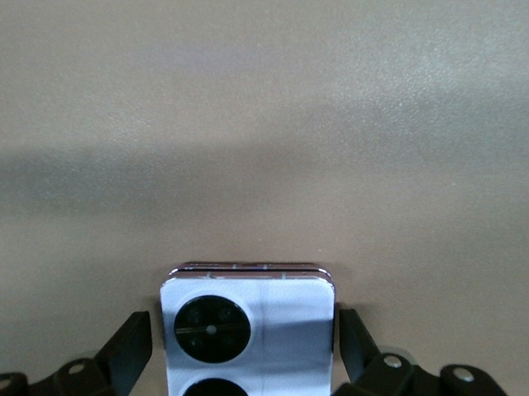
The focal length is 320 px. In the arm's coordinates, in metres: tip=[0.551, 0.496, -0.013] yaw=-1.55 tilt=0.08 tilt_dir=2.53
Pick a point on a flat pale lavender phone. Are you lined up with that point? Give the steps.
Flat pale lavender phone: at (249, 330)
Where the gripper would land: (245, 315)
Offset right in the picture ~ 0.005 m
Offset up in the picture ~ 0.013 m (measured parallel to the ground, though from here the point appears below the landing spot)
Picture right, in the arm's axes = (cos(yaw), sin(yaw)) = (cos(-1.55), sin(-1.55)) = (0.021, -1.000)
Picture up, in the arm's axes = (-sin(yaw), cos(yaw)) = (1.000, 0.021)
Move = offset right * picture right + offset up * picture up = 0.005 * (0.021, -1.000) + 0.013 * (1.000, 0.021) = (0.013, -0.005) m
Goal = tip + move = (0.551, 0.496) + (0.013, -0.005) = (0.564, 0.491) m
Length of the move = sqrt(0.013**2 + (-0.005)**2) = 0.014 m
Lined up (within 0.02 m)? 0.014 < 0.02, so yes
